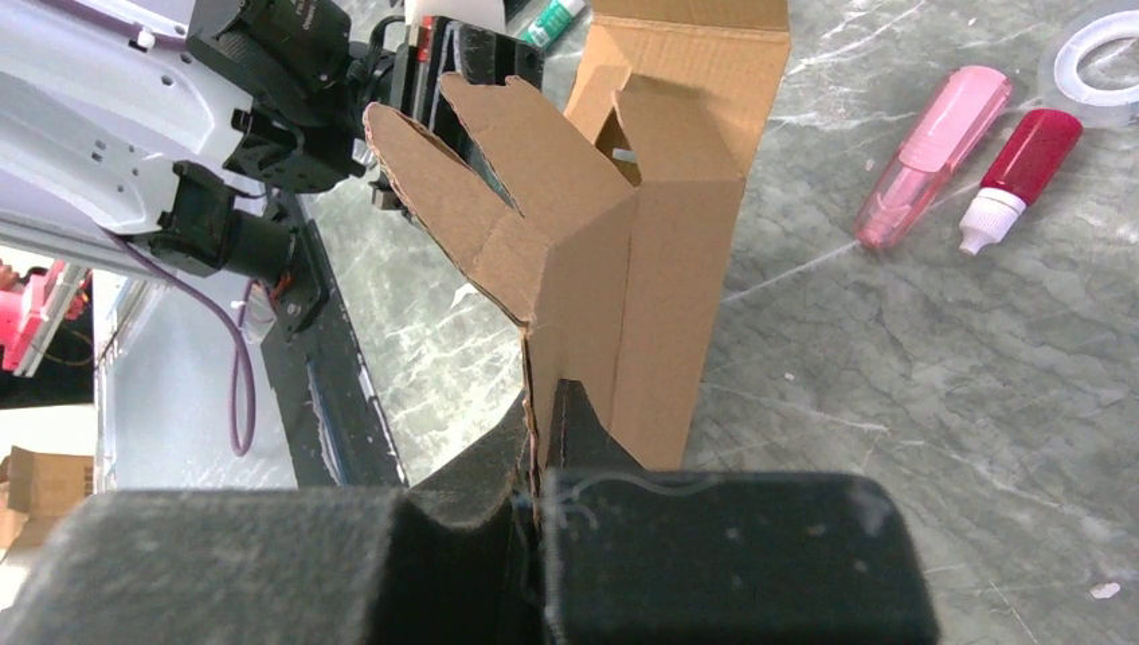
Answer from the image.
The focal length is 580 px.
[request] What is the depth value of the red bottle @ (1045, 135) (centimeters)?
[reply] 22.2 cm
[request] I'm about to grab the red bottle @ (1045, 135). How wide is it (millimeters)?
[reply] 20 mm
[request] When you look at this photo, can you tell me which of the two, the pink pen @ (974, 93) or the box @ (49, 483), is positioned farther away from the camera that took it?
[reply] the box
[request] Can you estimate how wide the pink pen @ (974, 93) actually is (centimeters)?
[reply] 2.4 cm
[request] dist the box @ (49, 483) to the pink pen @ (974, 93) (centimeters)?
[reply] 305.8 cm
